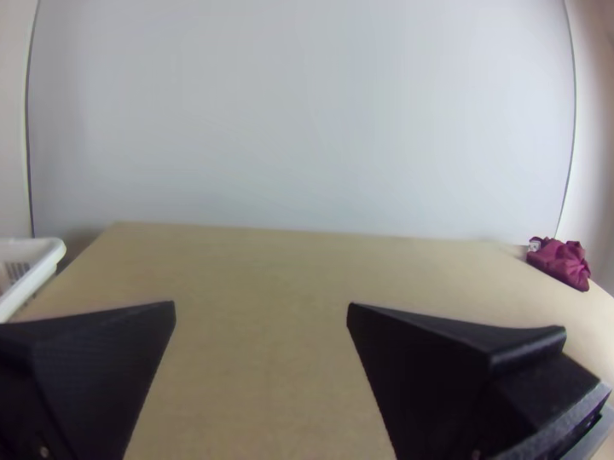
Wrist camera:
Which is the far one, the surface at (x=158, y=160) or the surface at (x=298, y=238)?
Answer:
Looks like the surface at (x=158, y=160).
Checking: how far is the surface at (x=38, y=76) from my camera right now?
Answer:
Somewhere near 0.429 meters.
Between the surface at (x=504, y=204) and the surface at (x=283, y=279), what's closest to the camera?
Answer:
The surface at (x=283, y=279) is nearer.
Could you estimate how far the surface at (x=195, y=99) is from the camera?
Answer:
Roughly 0.549 meters.
